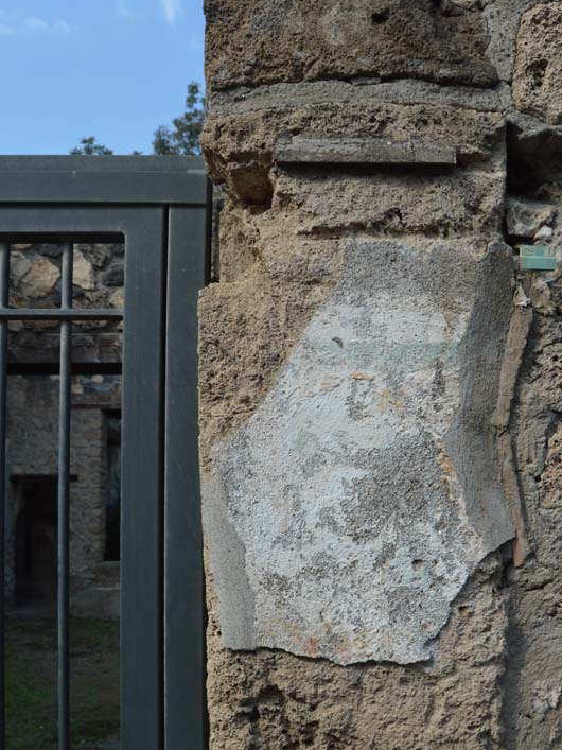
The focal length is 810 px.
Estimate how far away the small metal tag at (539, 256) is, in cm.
122.5
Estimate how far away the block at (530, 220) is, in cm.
129.0
